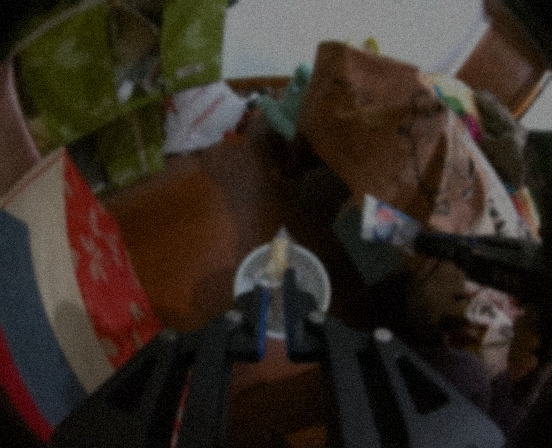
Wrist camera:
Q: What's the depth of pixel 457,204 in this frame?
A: The estimated depth of pixel 457,204 from the camera is 10.6 in.
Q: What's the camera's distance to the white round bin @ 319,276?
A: The camera sees the white round bin @ 319,276 at a depth of 16.2 in.
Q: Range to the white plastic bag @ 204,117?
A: Along the camera's viewing axis, the white plastic bag @ 204,117 is 23.2 in out.
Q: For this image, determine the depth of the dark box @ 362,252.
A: Seen from the camera, the dark box @ 362,252 lies at a depth of 23.9 in.
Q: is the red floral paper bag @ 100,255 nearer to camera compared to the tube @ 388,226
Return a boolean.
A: false
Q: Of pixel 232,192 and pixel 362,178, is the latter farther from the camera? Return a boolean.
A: false
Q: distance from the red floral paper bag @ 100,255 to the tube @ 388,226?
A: The segment joining the red floral paper bag @ 100,255 and the tube @ 388,226 has a length of 15.5 in.
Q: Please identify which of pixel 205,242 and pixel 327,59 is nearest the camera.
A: Pixel 205,242 and pixel 327,59 differ in depth, and the closer of them is pixel 327,59.
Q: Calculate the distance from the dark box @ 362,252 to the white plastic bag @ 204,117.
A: A straight line from the dark box @ 362,252 to the white plastic bag @ 204,117 would be 25.7 in long.
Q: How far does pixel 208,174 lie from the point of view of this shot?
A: Relative to the camera, pixel 208,174 sits at a depth of 25.4 in.
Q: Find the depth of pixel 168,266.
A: Pixel 168,266 sits 19.4 in from the camera.
